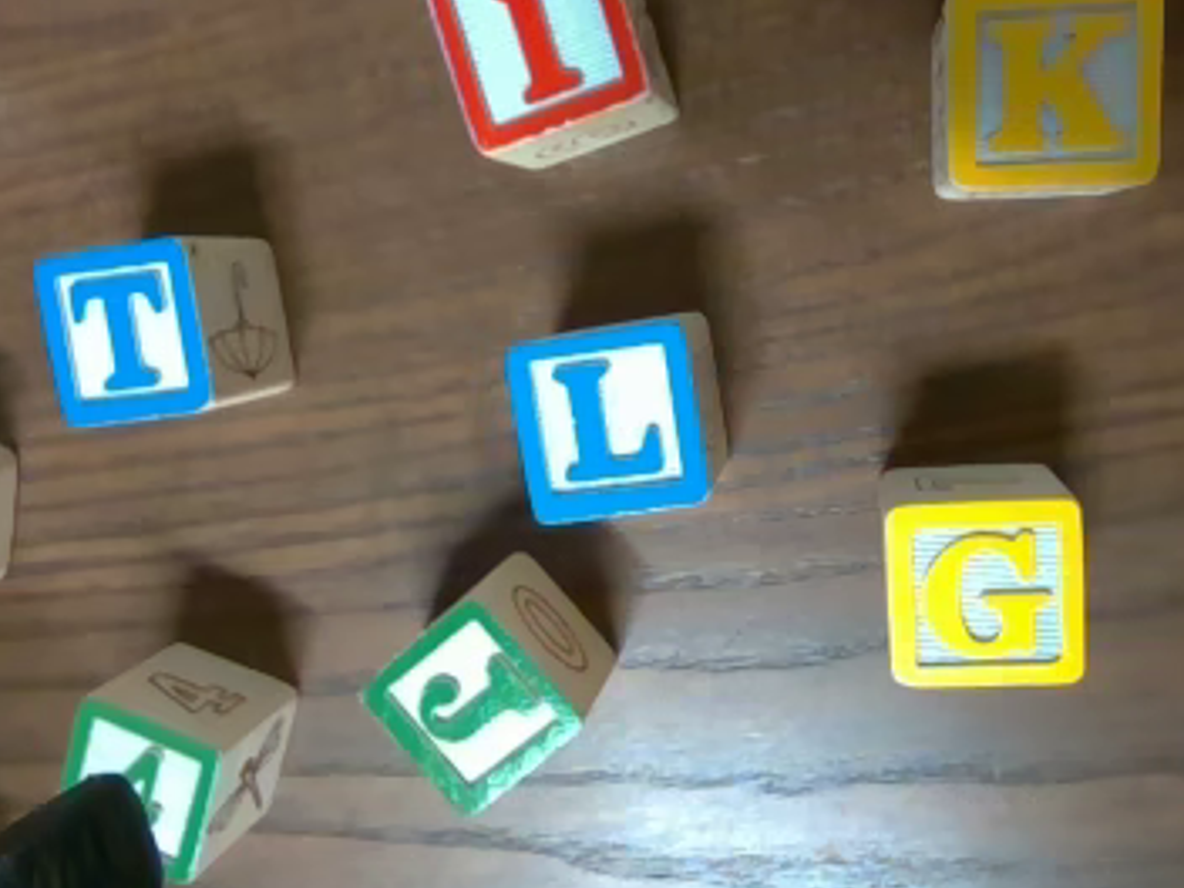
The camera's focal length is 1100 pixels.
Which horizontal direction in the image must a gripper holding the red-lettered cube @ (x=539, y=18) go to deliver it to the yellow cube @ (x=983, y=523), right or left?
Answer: Right.
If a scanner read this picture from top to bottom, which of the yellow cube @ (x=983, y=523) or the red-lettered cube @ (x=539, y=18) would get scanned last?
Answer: The yellow cube.
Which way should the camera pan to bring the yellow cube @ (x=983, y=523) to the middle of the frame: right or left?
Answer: Right.
